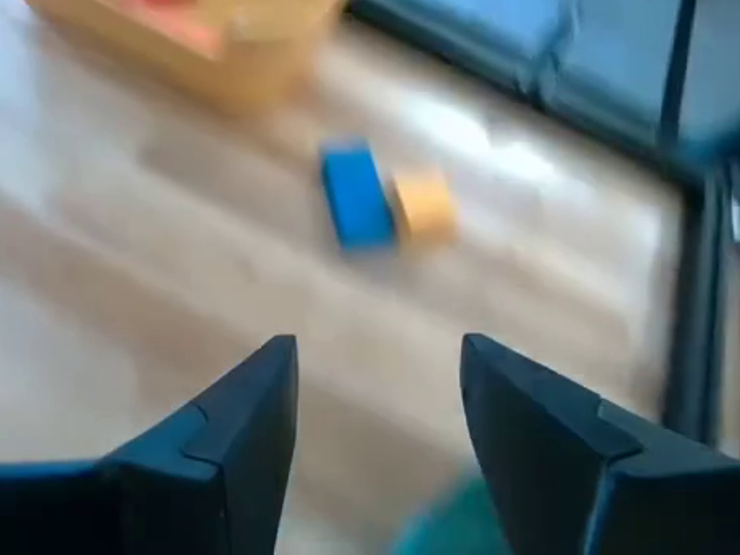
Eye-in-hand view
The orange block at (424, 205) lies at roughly 0.285 meters from the camera.
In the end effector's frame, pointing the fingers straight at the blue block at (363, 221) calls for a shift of 0.004 meters right and 0.024 meters down.
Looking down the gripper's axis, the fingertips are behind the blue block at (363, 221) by 0.186 meters.
